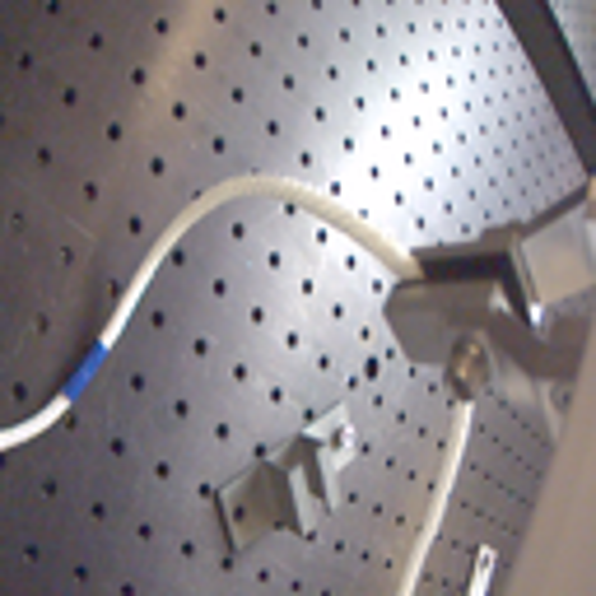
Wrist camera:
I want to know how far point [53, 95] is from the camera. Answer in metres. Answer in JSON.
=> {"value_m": 0.193}
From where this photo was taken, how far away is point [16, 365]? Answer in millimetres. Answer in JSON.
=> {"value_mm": 186}
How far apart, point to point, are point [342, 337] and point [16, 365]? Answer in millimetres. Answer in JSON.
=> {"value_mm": 183}
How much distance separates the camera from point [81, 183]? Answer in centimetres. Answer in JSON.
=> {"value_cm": 20.3}
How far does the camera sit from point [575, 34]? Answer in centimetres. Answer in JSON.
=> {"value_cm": 57.4}
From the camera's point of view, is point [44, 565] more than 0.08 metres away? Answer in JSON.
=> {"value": true}
